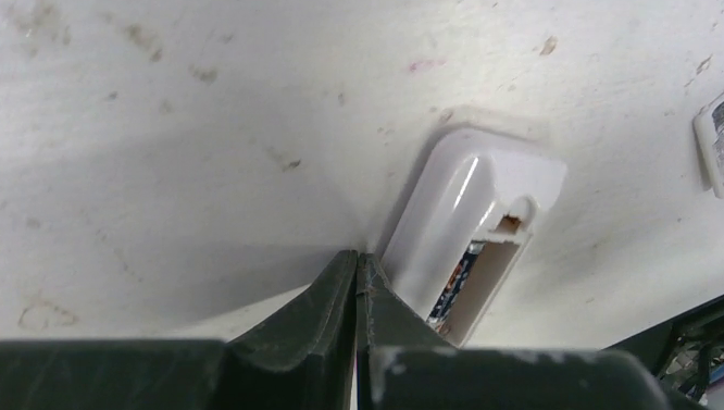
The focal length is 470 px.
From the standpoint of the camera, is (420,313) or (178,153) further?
(420,313)

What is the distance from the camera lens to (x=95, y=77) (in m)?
0.10

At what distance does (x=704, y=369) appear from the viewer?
1.080 ft

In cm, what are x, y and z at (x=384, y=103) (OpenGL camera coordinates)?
(0.6, 2.7, -12.5)

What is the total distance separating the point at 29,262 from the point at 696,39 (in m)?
0.21

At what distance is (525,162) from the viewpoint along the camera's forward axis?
0.14m

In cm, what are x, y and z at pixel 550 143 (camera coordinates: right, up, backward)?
(6.4, 2.1, -15.8)

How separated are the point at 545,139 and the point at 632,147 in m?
0.05

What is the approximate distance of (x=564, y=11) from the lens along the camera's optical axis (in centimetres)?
13.1

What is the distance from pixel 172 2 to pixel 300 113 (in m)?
0.04

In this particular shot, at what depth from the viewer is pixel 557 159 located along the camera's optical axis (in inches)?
5.85

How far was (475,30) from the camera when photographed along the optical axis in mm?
123

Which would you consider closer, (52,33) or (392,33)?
(52,33)

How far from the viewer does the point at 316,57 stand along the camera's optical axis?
111 mm

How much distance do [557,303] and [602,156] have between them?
0.08 meters

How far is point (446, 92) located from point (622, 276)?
0.16 m

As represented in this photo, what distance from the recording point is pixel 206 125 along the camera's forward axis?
0.359 ft

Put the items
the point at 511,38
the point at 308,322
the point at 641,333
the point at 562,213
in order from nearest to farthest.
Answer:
the point at 308,322
the point at 511,38
the point at 562,213
the point at 641,333

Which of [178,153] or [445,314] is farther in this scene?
[445,314]

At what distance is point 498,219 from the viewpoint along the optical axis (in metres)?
0.14

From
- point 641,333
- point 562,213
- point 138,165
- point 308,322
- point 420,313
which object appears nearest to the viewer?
point 308,322

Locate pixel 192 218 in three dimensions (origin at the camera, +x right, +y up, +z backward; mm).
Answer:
(-43, -3, -121)

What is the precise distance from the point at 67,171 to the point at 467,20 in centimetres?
10.1
